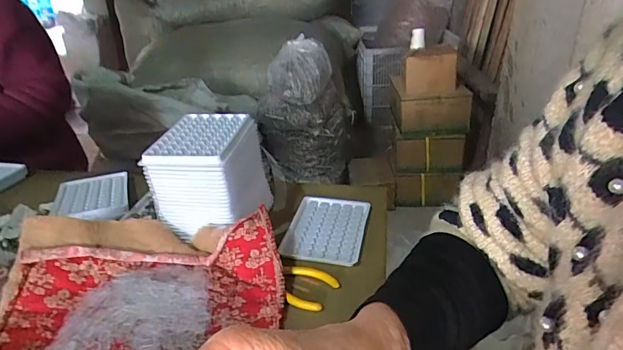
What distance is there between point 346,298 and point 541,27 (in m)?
1.11

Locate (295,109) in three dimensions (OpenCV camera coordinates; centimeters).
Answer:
(-6.9, -27.9, 174.7)

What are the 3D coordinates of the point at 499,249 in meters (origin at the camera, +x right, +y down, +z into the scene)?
(0.141, 0.056, 0.309)

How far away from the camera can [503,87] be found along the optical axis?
4.802 feet

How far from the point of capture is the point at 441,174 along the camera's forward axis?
6.220 ft

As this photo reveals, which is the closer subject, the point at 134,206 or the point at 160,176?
the point at 160,176

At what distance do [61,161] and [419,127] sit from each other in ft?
4.28

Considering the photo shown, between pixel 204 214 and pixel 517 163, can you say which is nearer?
pixel 517 163

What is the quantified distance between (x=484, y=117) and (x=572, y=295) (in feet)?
5.91

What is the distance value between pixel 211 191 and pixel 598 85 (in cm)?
35.7

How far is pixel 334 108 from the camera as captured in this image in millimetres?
1895

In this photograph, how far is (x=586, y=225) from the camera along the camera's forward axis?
223mm

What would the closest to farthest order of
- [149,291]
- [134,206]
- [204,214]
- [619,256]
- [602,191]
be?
1. [619,256]
2. [602,191]
3. [149,291]
4. [204,214]
5. [134,206]

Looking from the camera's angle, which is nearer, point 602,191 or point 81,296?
point 602,191

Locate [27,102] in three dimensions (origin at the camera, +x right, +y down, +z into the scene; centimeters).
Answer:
(-67.1, -17.2, 97.2)

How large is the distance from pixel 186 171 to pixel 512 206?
1.021 ft

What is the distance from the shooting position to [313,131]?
1.79 meters

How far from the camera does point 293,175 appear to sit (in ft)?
6.09

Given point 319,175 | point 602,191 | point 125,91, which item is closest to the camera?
point 602,191

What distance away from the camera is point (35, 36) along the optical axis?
99.0cm

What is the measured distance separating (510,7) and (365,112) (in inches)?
45.58

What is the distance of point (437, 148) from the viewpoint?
1818 mm

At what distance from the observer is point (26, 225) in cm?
43.1
